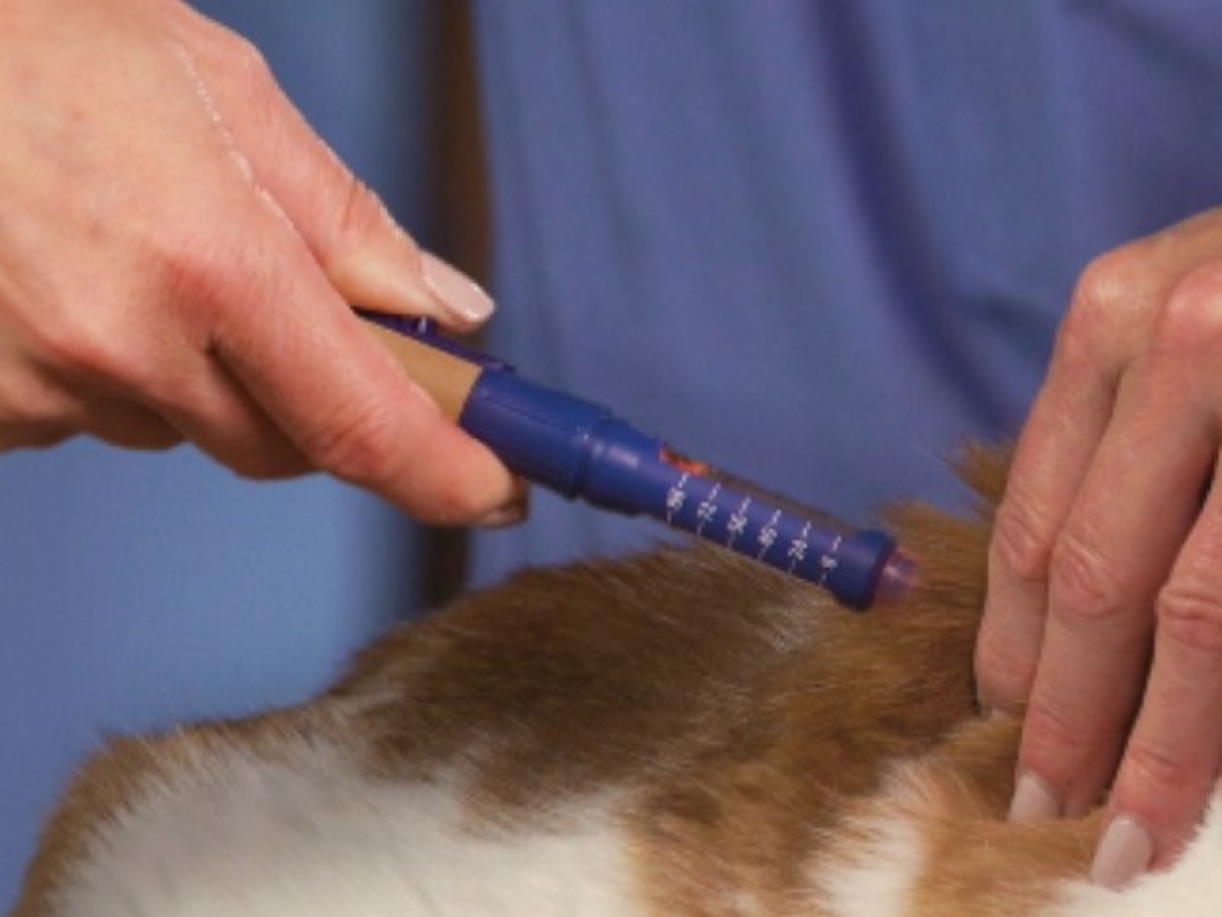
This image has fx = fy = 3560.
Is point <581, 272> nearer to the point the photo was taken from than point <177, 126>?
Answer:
nope
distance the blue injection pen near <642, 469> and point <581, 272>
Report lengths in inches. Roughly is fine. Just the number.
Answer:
9
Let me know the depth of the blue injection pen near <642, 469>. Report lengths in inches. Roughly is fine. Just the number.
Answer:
24
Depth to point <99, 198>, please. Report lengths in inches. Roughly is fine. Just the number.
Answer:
24
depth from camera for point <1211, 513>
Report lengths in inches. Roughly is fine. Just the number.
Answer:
23
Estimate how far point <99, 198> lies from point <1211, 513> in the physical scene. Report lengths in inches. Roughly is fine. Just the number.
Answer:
8
